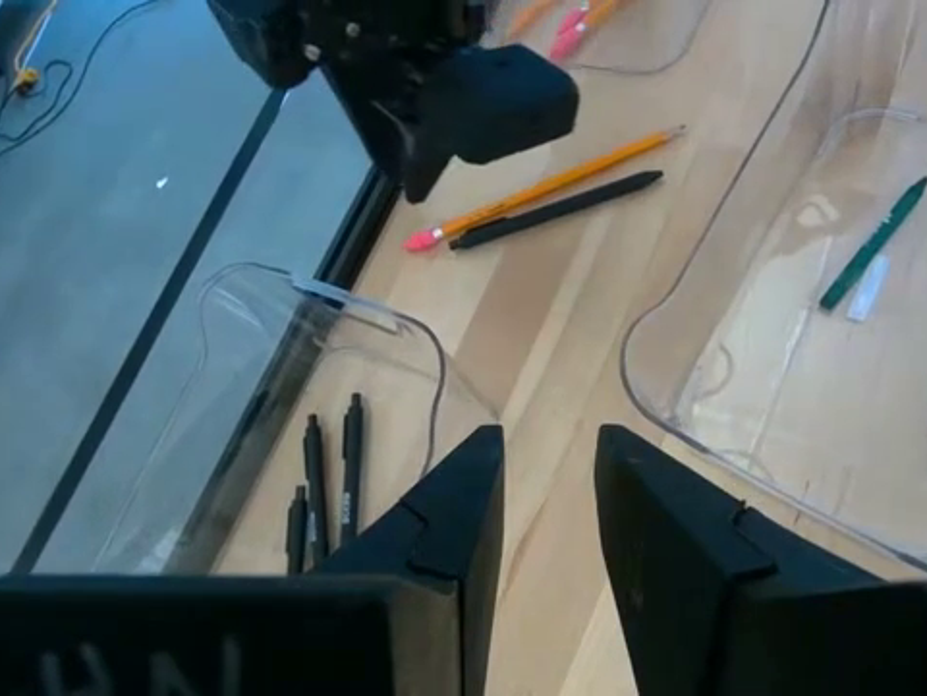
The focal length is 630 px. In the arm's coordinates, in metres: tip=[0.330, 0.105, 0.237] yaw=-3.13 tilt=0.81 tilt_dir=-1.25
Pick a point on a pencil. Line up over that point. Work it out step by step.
Pencil: at (452, 229)
Going straight down, the gripper lands at: (664, 572)
Gap right in the image ≈ -0.117 m
Gap up in the image ≈ 0.229 m
Image right, in the arm's axes = (cos(yaw), sin(yaw)) = (cos(-3.13), sin(-3.13)) = (-1.000, -0.012)
Image up, in the arm's axes = (-sin(yaw), cos(yaw)) = (0.012, -1.000)
Move = gap right · image right + gap up · image up = -0.117 · (-1.000, -0.012) + 0.229 · (0.012, -1.000) = (0.120, -0.228) m
New position = tip + move = (0.330, 0.105) + (0.120, -0.228) = (0.450, -0.123) m
Distance to move = √(0.120² + (-0.228)²) = 0.258 m
Lined up to begin with (within 0.02 m)? 0.258 ≥ 0.02, so no
